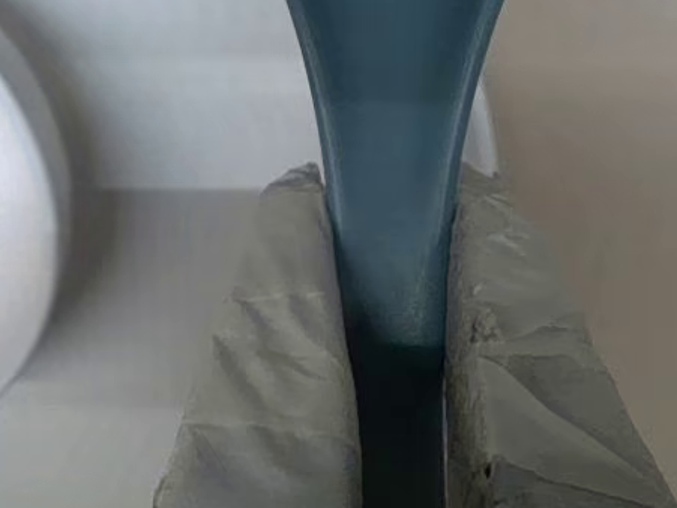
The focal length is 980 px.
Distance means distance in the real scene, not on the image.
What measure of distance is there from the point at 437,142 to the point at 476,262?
0.58 inches

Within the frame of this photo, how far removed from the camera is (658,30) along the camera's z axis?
0.254 m

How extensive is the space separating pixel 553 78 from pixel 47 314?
5.56 inches

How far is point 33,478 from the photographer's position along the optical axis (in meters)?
0.289

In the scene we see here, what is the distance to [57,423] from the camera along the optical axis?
283 millimetres

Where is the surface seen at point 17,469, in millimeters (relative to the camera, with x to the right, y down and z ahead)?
(-96, 64, 288)

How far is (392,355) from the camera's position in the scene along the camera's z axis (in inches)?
4.83

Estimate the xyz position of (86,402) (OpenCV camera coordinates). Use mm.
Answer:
(-73, 43, 281)

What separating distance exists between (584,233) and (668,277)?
2.8cm

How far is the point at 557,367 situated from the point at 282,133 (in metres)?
0.164

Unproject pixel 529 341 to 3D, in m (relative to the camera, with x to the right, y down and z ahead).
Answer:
(0.020, 0.009, 0.104)

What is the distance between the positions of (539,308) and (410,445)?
2.9 centimetres

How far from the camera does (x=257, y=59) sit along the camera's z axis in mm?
248

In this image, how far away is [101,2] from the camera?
0.797 ft

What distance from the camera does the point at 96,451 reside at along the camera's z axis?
0.939 ft

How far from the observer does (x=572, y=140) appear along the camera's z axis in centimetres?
26.3

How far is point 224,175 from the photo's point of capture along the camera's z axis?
0.258 m
